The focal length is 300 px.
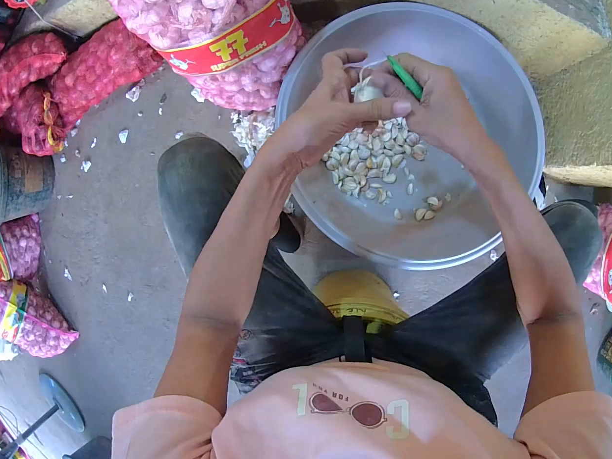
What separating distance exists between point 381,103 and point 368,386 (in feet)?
0.819

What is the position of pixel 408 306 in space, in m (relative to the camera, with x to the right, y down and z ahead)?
(0.283, 0.214, 0.795)

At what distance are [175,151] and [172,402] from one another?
0.268 m

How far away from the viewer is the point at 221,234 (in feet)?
0.961

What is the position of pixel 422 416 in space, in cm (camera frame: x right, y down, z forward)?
(8.7, 14.5, 19.0)

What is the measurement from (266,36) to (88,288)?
1.071m

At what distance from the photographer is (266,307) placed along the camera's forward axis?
1.265ft

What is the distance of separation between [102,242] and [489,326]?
1.119m

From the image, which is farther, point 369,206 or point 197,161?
point 369,206

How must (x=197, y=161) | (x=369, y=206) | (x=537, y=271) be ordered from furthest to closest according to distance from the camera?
(x=369, y=206) → (x=197, y=161) → (x=537, y=271)

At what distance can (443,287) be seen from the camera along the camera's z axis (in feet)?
2.565

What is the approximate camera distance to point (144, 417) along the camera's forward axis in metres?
0.180

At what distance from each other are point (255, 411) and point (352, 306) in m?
0.340

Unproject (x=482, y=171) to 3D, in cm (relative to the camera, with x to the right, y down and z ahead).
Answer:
(16.2, -5.6, 24.3)

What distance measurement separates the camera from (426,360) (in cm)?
38.3

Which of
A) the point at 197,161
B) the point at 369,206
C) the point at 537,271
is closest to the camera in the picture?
the point at 537,271

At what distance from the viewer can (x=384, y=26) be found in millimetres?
559

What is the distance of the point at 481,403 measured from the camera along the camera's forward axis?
1.091 feet

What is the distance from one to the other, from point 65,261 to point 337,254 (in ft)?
3.550

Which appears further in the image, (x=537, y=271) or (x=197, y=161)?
(x=197, y=161)

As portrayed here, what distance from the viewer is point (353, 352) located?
1.100 ft

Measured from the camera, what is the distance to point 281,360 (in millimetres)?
416
